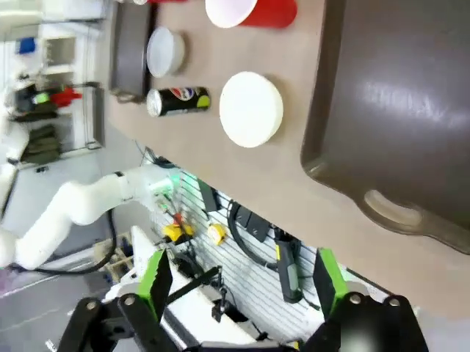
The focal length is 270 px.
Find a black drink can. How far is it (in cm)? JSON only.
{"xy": [169, 102], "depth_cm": 44.5}
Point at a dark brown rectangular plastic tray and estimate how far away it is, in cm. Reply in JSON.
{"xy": [387, 141], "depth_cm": 29.2}
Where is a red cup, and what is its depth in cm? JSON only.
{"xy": [228, 14], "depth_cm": 29.2}
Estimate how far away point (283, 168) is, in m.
0.425
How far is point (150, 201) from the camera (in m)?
0.931
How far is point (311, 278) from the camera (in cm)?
62.3
